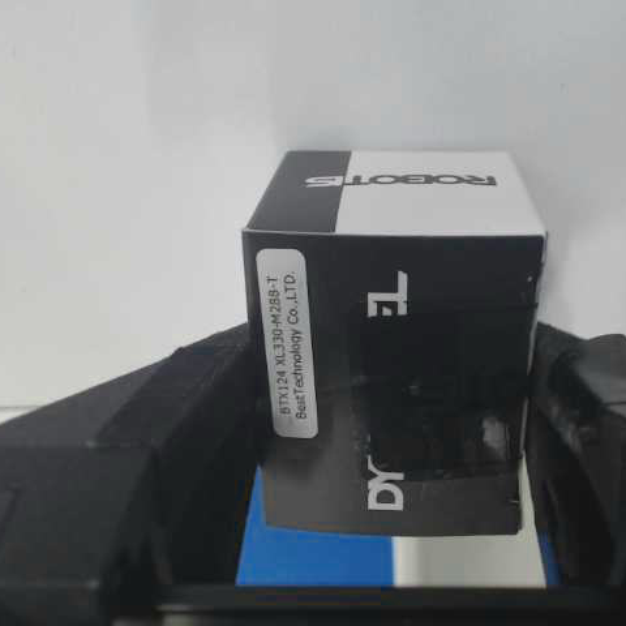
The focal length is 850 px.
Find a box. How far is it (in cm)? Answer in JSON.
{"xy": [393, 264], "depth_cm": 12.6}
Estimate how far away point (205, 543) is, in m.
0.118
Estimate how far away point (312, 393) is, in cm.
13.7
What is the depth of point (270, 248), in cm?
12.7
